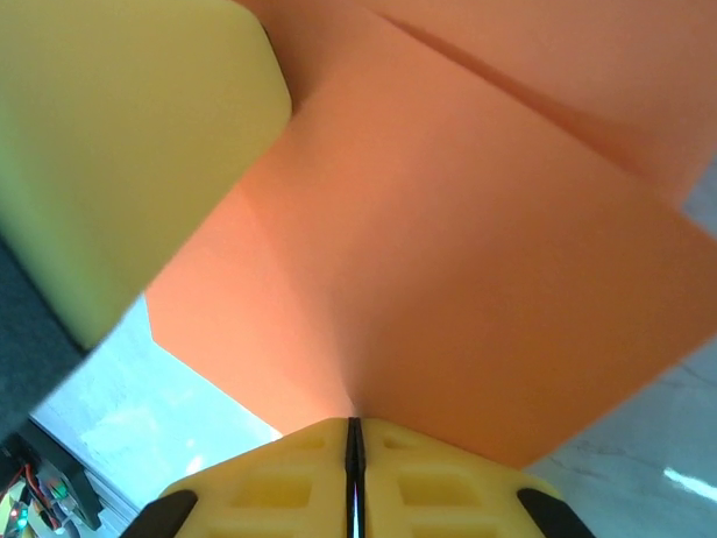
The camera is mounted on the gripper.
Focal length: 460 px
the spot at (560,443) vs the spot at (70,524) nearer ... The spot at (560,443).
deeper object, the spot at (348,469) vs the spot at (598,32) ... The spot at (348,469).
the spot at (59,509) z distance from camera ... 31.5 centimetres.
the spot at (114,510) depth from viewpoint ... 28.8 centimetres.
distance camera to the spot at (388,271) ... 7.1 centimetres.
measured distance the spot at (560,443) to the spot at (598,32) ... 5.4 centimetres.
